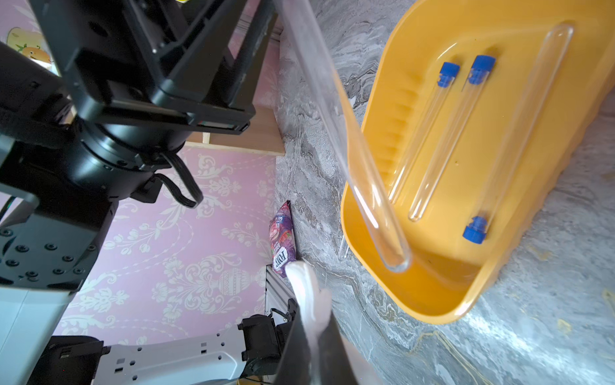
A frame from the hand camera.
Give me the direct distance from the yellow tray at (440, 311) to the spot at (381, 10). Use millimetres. 366
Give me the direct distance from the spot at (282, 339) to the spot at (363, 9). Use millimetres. 569
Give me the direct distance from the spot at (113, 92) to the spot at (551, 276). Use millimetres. 292
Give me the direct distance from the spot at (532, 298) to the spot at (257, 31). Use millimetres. 262
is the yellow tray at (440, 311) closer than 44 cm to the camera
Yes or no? yes
